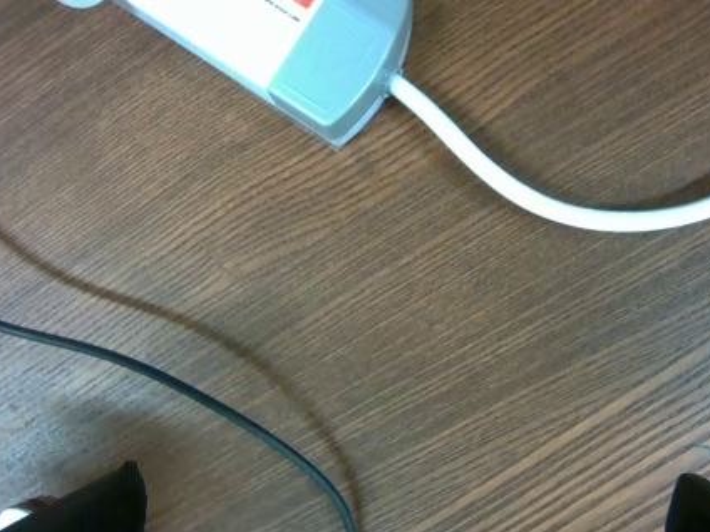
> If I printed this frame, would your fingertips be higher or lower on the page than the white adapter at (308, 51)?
Lower.
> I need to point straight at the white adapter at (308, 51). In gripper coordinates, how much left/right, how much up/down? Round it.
Left by 4cm and up by 7cm.
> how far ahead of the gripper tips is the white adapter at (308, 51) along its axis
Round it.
~14cm.
